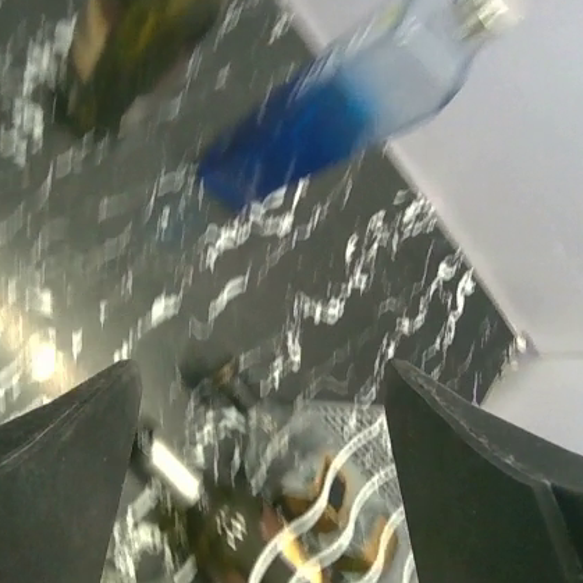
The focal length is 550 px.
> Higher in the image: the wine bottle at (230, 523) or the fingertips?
The fingertips
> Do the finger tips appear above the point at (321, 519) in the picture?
Yes
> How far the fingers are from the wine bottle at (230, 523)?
Approx. 0.327m
